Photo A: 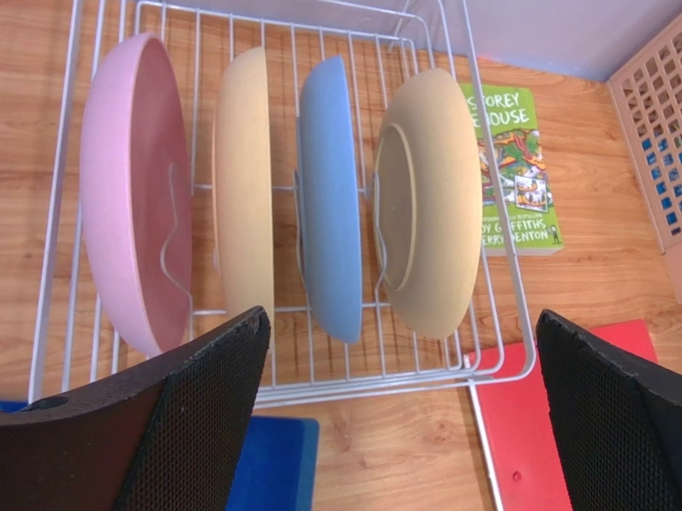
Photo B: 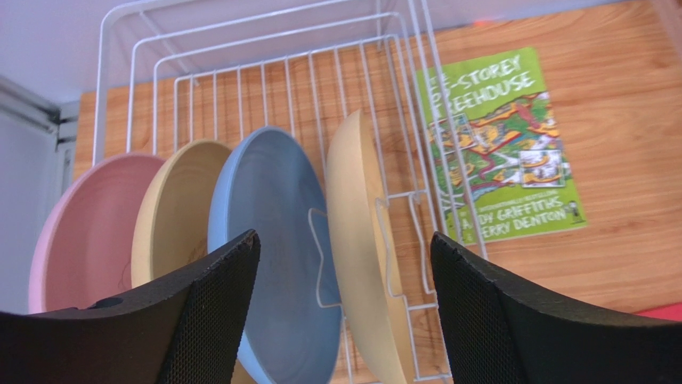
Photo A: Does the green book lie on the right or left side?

right

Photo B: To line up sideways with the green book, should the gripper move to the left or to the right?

right

